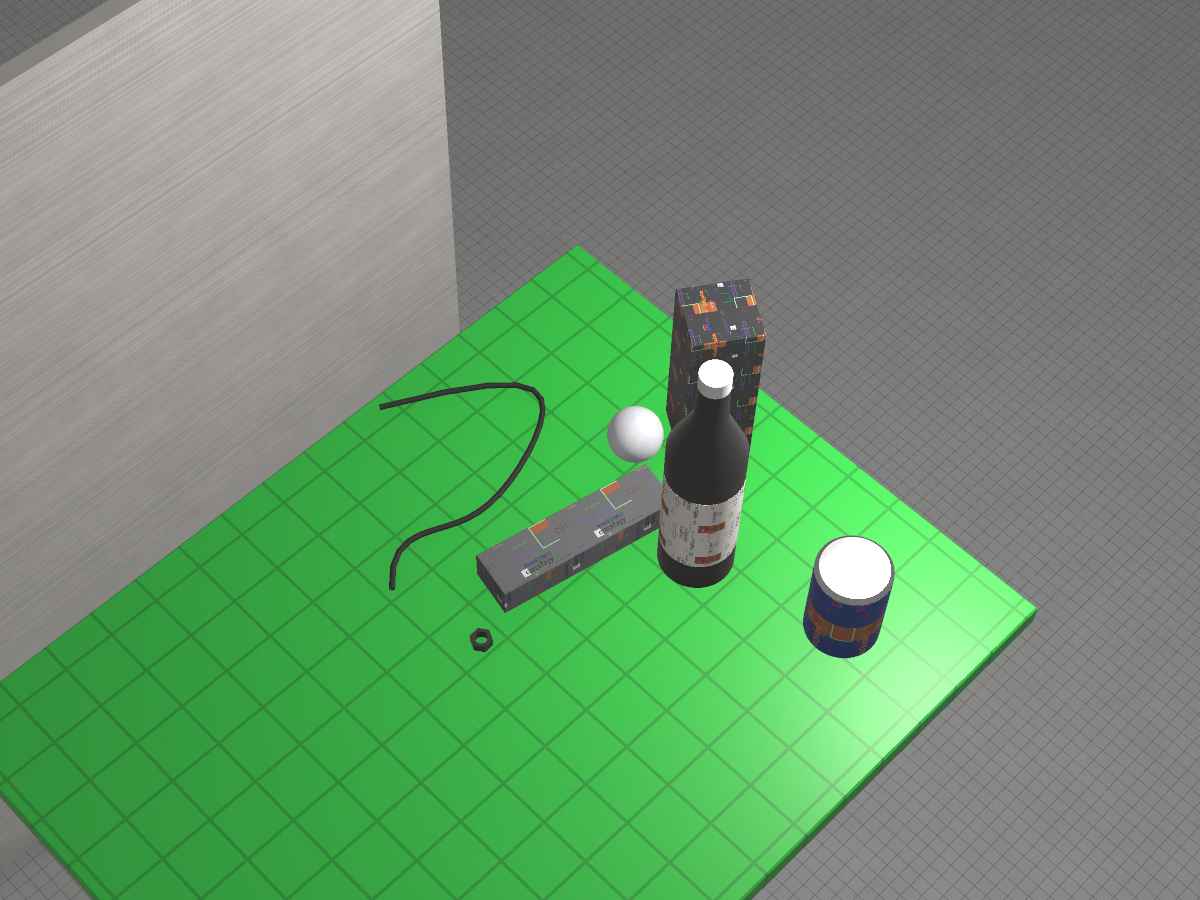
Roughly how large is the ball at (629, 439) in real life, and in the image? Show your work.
True size: about 5.5 cm
Edges: (615, 454), (654, 414)
Size in pixels = sqrt((654 - 615)^2 + (454 - 414)^2) = 56 px
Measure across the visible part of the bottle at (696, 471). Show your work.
True size: about 7.3 cm
Edges: (664, 468), (745, 478)
Size in pixels = sqrt((745 - 664)^2 + (478 - 468)^2) = 82 px
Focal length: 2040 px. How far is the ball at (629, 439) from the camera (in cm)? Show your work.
Distance = focal length * true size / size in pixels = 2040 * 5.5 / 56 = 200.4 cm
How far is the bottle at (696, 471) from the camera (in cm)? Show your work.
Distance = focal length * true size / size in pixels = 2040 * 7.3 / 82 = 181.6 cm
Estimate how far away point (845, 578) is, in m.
1.86
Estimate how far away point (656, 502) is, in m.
1.99
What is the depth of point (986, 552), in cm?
289.5
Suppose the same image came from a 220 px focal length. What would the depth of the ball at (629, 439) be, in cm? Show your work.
Distance = focal length * true size / size in pixels = 220 * 5.5 / 56 = 21.6 cm
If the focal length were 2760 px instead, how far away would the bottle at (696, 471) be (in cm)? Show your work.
Distance = focal length * true size / size in pixels = 2760 * 7.3 / 82 = 245.7 cm
